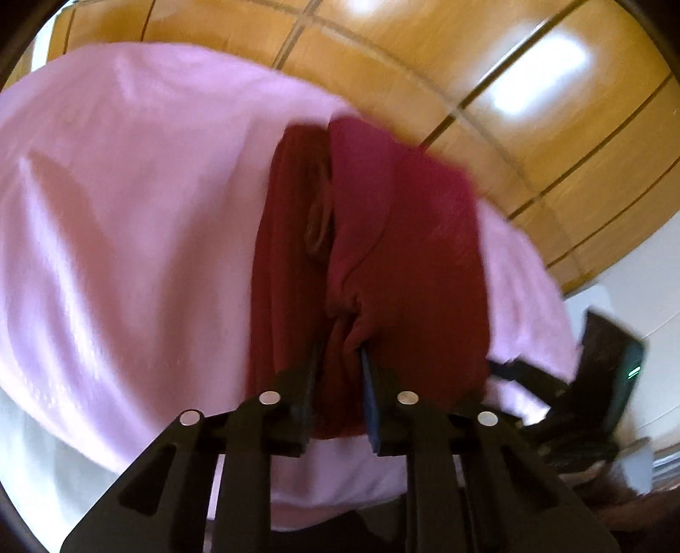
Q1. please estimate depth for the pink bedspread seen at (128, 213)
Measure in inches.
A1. I'd estimate 5.6 inches.

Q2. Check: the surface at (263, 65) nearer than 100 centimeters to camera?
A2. Yes

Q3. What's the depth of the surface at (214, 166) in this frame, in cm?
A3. About 20.3 centimeters from the camera.

